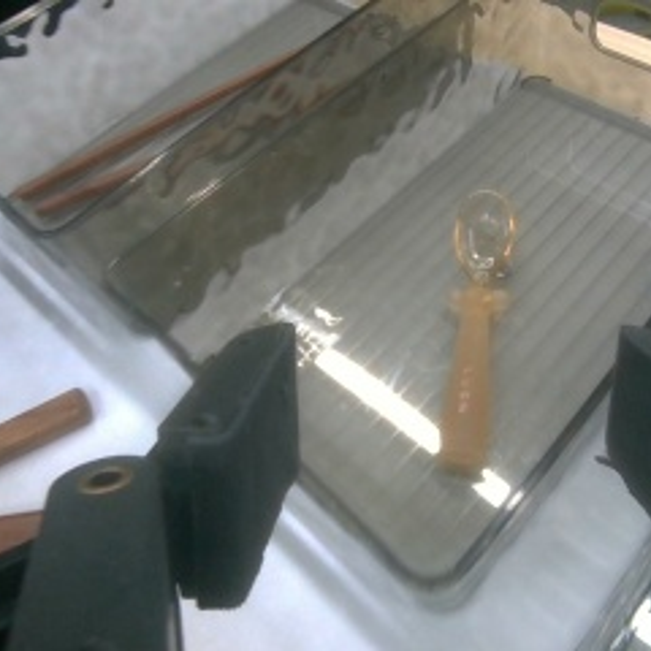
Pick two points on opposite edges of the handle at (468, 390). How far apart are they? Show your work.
Physical size ≈ 7.9 cm
Edge pixels: (460, 472), (479, 286)
Apparent size = √((479 − 460)² + (472 − 286)²) = 187 px
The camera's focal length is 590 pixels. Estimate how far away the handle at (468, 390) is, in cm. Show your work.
Distance = focal length × physical size / apparent size = 590 × 7.9 / 187 = 24.9 cm
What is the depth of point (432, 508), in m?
0.222
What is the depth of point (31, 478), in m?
0.246
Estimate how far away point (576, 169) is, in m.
0.302
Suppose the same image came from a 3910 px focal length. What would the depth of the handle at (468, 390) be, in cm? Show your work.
Distance = focal length × physical size / apparent size = 3910 × 7.9 / 187 = 165.2 cm
